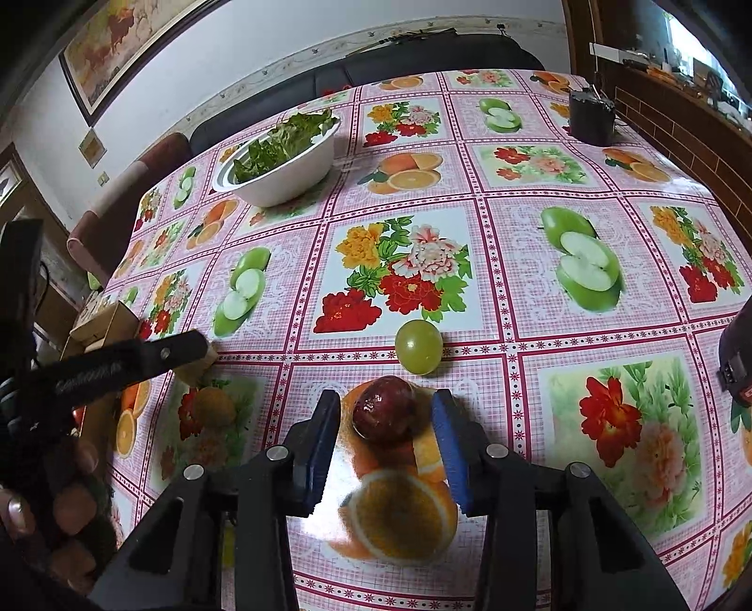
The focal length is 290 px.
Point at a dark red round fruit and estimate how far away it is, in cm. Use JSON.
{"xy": [385, 408], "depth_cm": 10.9}
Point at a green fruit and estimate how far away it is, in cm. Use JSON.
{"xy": [419, 344], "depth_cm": 12.7}
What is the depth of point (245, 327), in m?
0.187
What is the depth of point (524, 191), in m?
0.187
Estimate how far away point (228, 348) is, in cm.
18.1
